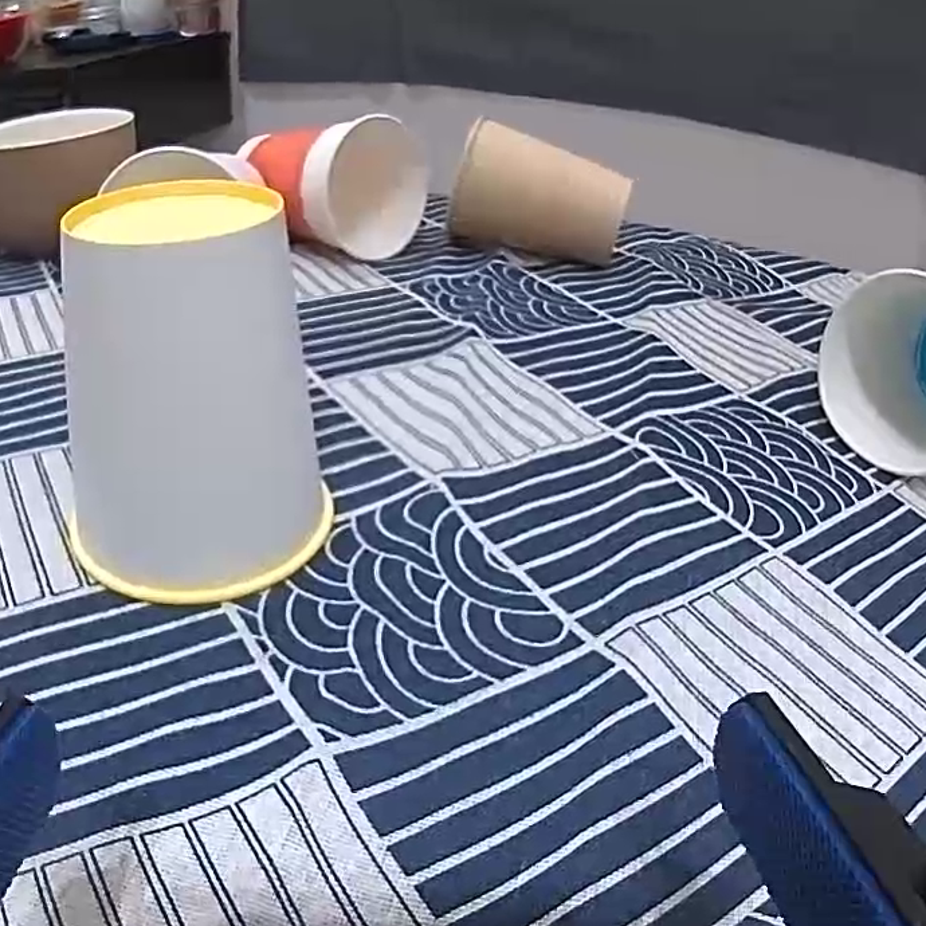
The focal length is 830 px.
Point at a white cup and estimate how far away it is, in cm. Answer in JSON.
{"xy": [192, 401], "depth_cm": 18.0}
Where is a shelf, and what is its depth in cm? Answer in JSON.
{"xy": [4, 86], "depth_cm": 81.6}
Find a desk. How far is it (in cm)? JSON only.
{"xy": [648, 603], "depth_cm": 20.6}
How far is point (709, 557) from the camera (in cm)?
22.2
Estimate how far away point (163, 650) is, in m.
0.19
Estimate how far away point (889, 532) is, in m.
0.23
